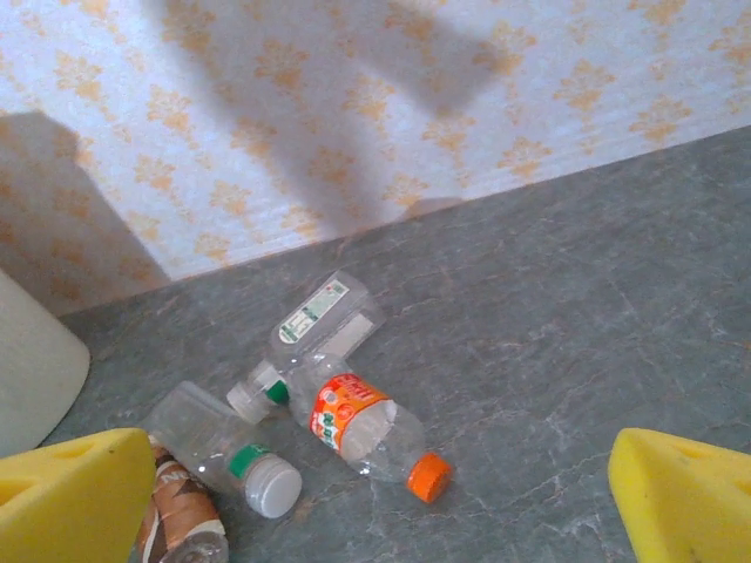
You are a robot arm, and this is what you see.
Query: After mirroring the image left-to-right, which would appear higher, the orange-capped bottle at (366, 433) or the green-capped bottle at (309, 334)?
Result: the green-capped bottle
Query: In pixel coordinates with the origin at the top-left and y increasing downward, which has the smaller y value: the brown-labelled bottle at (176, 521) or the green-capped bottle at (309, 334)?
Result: the green-capped bottle
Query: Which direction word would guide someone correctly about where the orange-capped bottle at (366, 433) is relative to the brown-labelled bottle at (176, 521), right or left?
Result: right
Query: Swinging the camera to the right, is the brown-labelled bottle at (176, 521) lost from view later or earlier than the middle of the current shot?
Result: earlier
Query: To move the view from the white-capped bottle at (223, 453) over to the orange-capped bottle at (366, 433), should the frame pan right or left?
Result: right
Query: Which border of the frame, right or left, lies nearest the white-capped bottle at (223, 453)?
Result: left
